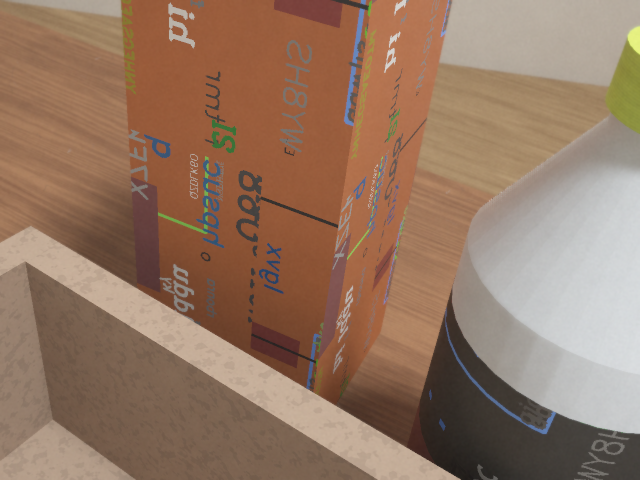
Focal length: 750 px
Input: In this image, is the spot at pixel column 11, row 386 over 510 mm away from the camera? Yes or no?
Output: no
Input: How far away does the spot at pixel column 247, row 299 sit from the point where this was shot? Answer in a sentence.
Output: That's 232 mm.
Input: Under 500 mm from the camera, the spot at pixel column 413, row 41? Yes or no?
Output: yes
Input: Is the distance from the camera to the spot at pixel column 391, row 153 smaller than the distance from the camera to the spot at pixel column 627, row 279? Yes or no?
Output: no
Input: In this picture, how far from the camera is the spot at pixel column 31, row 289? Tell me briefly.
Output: Approximately 224 mm.
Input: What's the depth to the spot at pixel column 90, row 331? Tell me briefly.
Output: About 216 mm from the camera.
